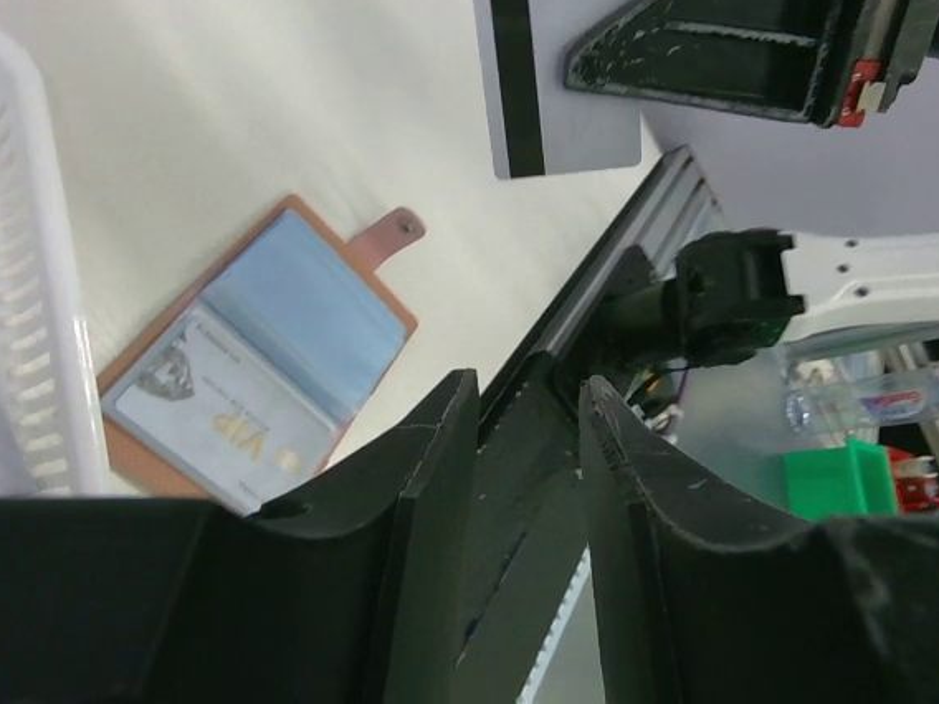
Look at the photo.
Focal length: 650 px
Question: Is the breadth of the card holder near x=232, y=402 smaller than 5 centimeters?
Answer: No

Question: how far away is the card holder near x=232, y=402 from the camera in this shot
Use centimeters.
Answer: 29.0 centimeters

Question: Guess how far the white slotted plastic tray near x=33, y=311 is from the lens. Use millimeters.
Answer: 248 millimeters

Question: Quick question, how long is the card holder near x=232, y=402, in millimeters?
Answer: 184 millimeters

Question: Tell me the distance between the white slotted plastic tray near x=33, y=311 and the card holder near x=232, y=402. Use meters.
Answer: 0.083 meters

